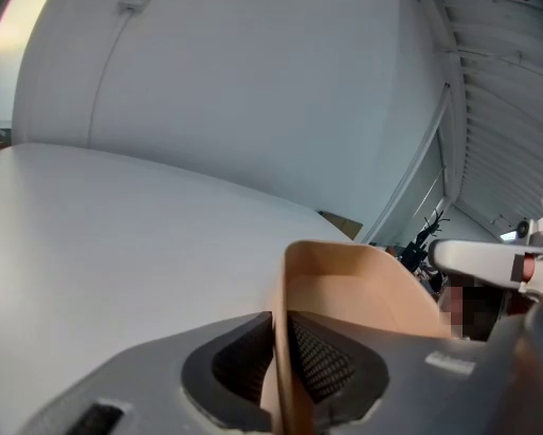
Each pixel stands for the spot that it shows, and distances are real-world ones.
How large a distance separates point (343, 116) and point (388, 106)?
413 mm

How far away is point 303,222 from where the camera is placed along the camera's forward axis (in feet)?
1.458

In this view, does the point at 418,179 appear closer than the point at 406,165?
No

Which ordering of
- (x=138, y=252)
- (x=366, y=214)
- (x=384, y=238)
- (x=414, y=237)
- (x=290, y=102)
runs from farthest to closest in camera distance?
1. (x=414, y=237)
2. (x=384, y=238)
3. (x=366, y=214)
4. (x=290, y=102)
5. (x=138, y=252)

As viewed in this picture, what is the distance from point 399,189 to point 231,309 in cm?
170.1

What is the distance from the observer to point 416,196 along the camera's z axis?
6.525ft

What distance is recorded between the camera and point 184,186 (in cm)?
33.0

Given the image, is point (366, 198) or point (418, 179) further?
point (418, 179)

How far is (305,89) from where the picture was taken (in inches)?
21.34

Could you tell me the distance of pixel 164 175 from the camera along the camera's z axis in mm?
345

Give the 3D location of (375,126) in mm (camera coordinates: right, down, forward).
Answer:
(593, -544, 779)

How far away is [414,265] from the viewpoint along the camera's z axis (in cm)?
226.2

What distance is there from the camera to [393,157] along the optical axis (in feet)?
3.272

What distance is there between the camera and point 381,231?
6.393ft

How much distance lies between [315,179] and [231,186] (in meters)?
0.490

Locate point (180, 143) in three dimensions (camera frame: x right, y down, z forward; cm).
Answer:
(-29.8, -25.0, 47.1)

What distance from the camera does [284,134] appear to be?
2.005 ft

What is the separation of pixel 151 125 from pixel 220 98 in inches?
9.11

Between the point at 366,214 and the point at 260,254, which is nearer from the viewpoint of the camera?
the point at 260,254

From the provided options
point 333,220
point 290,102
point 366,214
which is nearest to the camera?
point 290,102

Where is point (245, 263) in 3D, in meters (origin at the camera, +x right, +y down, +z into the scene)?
(-0.033, 0.055, 0.188)

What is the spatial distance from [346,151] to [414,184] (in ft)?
6.073

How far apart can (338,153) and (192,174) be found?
0.694 meters
